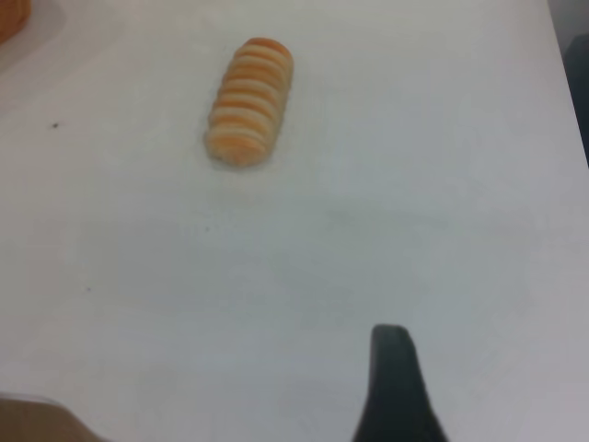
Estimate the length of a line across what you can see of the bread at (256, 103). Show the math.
Actual size ≈ 6.1 cm
Edge pixels: (219, 90), (282, 113)
Size in the image = √((282 - 219)² + (113 - 90)²) = 67 px
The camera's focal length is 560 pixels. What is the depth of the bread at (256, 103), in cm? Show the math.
Depth = focal length · actual size / size in the image = 560 · 6.1 / 67 = 51.0 cm
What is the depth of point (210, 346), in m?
0.425
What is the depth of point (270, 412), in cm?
40.5
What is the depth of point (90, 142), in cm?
51.0
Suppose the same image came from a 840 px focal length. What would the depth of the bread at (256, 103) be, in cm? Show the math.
Depth = focal length · actual size / size in the image = 840 · 6.1 / 67 = 76.5 cm
